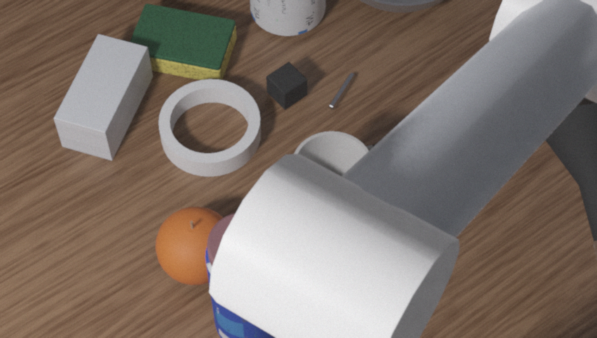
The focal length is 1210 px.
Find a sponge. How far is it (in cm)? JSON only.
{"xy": [186, 41], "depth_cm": 120.5}
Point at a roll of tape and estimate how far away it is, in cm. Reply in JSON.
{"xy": [208, 95], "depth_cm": 119.1}
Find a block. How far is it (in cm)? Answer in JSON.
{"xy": [286, 85], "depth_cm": 117.6}
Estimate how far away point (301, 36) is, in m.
1.245
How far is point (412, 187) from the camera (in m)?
0.587
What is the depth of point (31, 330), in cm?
107.1
